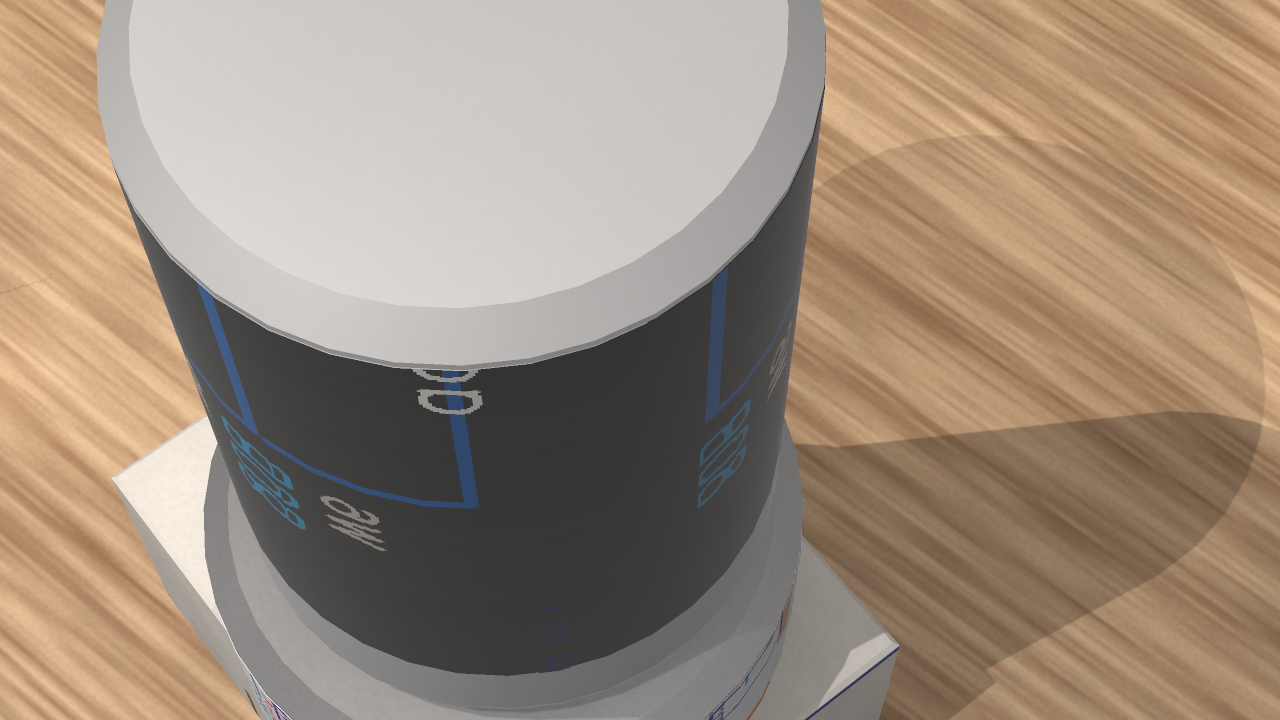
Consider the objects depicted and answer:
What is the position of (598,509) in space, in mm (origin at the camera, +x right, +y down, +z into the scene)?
(-5, 16, 264)

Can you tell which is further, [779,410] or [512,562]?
[779,410]

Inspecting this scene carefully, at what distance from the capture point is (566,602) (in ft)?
0.937

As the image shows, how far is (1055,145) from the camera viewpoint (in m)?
0.465

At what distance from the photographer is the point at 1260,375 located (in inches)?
17.44

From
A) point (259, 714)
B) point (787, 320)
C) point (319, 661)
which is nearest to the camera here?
point (787, 320)

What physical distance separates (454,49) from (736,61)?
0.028m

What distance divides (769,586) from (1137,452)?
0.421 feet

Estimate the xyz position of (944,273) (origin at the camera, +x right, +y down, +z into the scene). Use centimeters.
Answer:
(5.8, -1.6, 45.3)

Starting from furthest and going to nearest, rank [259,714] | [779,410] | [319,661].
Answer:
[259,714]
[319,661]
[779,410]

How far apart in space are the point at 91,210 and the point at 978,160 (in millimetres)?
171

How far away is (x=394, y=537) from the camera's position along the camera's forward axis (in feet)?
0.878

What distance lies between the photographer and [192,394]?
17.38 inches

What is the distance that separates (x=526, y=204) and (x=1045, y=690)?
0.706ft

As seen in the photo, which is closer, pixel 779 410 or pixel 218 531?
pixel 779 410

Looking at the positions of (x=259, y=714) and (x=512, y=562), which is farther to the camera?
(x=259, y=714)

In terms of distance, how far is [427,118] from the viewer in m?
0.234

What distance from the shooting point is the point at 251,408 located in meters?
0.253

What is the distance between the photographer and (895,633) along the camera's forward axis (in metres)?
0.420

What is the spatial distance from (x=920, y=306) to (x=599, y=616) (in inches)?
6.76

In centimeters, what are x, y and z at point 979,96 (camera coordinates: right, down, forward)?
(6.7, -5.2, 47.0)

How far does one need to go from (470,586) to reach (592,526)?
19 mm

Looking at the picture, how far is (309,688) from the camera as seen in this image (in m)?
0.323
